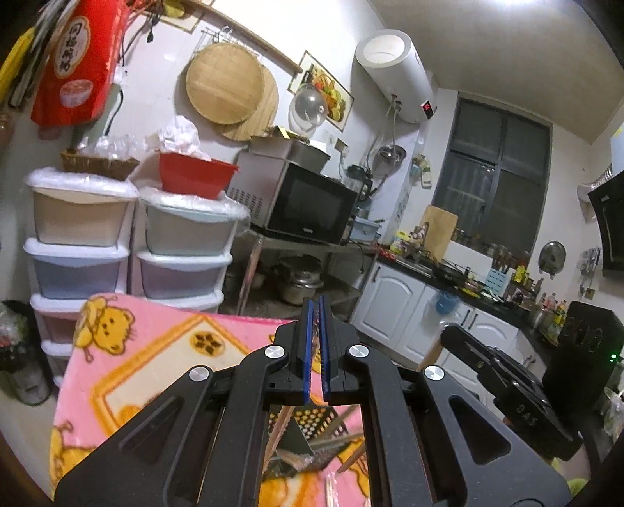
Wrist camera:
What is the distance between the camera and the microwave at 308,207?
The distance between the lens and the microwave at 308,207 is 0.928 m.
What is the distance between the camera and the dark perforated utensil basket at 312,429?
The distance between the lens and the dark perforated utensil basket at 312,429 is 0.313 m.
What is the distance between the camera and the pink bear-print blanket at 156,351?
The distance between the lens and the pink bear-print blanket at 156,351 is 0.411 m.
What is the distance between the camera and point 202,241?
The distance between the lens and point 202,241 is 0.682 m.
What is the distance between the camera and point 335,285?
The distance between the lens and point 335,285 is 1.743 m.
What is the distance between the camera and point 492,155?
The distance between the lens and point 492,155 is 1.792 m.
